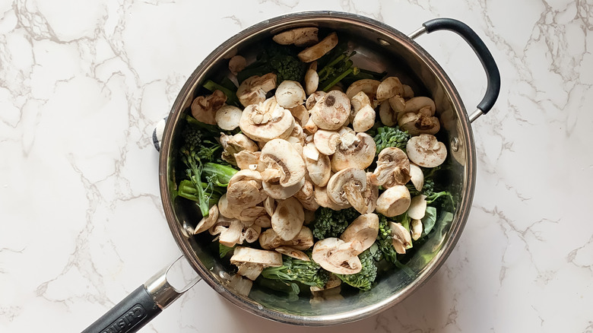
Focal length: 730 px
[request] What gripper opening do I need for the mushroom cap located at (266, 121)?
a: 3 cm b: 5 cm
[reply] b
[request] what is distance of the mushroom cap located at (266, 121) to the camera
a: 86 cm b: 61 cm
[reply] b
